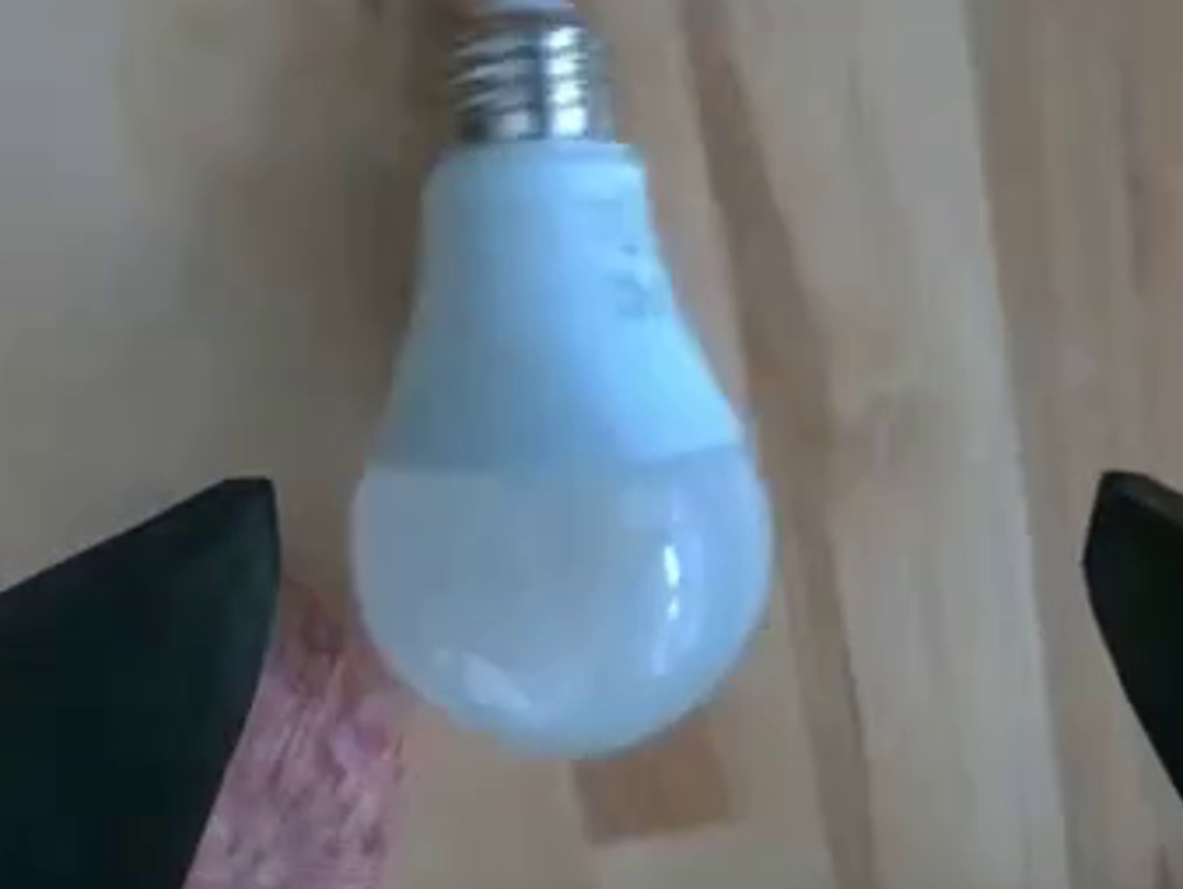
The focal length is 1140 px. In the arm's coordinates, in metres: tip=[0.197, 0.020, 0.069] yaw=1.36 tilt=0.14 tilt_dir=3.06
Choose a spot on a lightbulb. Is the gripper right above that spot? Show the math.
Lightbulb: at (561, 435)
Going straight down, the gripper lands at: (667, 406)
Error right in the picture ≈ -0.014 m
Error up in the picture ≈ -0.003 m
Picture right, in the arm's axes = (cos(yaw), sin(yaw)) = (cos(1.36), sin(1.36)) = (0.209, 0.978)
Picture up, in the arm's axes = (-sin(yaw), cos(yaw)) = (-0.978, 0.209)
Move = error right × picture right + error up × picture up = -0.014 × (0.209, 0.978) + (-0.003) × (-0.978, 0.209) = (0.000, -0.014) m
Goal = tip + move = (0.197, 0.020) + (0.000, -0.014) = (0.197, 0.006) m
Distance to move = √(0.000² + (-0.014)²) = 0.014 m
Lined up (within 0.02 m)? 0.014 < 0.02, so yes
